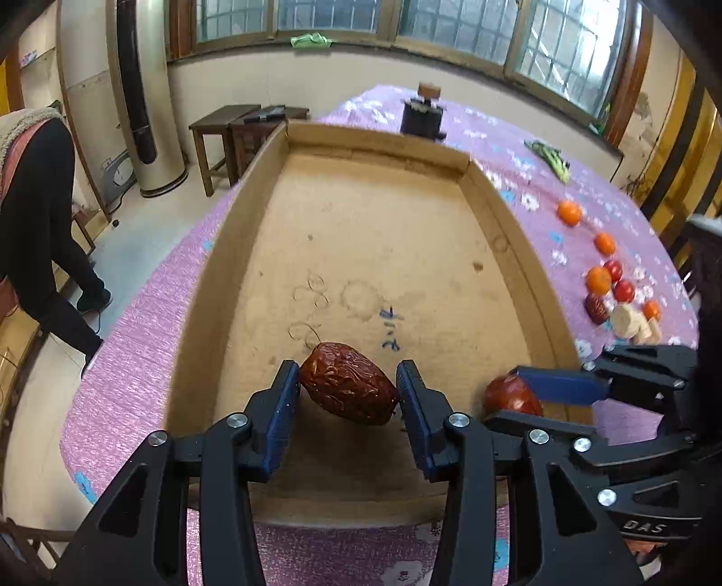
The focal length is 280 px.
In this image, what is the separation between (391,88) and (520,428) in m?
0.78

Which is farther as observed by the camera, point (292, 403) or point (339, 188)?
point (339, 188)

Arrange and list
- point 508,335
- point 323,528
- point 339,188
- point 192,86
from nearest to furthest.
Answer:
point 323,528, point 508,335, point 339,188, point 192,86

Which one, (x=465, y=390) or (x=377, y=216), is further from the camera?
(x=377, y=216)

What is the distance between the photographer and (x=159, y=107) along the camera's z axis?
1.08 metres

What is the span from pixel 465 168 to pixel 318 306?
236 millimetres

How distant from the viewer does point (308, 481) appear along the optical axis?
0.338 ft

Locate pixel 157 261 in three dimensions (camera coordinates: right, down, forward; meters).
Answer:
(-0.950, -0.173, 1.151)

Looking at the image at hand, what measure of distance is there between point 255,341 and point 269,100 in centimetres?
163.0

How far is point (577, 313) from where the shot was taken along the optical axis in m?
0.19

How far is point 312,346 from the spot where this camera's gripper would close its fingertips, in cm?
2.3

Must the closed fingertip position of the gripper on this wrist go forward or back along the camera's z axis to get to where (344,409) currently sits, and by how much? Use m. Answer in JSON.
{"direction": "back", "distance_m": 0.024}

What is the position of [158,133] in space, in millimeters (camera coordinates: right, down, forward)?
(-1155, -992, 1188)

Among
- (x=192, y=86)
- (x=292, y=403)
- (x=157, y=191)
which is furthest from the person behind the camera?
(x=157, y=191)

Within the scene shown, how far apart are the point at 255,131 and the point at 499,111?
1176 mm

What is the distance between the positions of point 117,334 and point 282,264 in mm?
123

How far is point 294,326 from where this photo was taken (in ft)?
0.48

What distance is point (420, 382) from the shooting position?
0.328ft

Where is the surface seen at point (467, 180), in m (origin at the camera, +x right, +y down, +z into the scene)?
(0.132, -0.128, 0.268)

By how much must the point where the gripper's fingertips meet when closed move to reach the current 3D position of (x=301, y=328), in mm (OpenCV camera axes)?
(-24, -17, 17)

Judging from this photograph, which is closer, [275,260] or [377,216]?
[275,260]

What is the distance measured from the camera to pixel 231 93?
1.23 meters

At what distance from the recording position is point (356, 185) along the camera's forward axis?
240mm

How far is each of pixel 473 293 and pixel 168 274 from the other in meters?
0.22

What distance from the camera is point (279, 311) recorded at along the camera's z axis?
152 mm

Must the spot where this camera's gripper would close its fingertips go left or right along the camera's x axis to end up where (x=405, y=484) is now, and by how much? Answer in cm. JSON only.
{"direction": "right", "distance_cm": 2.8}

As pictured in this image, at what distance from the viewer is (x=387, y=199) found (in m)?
0.23
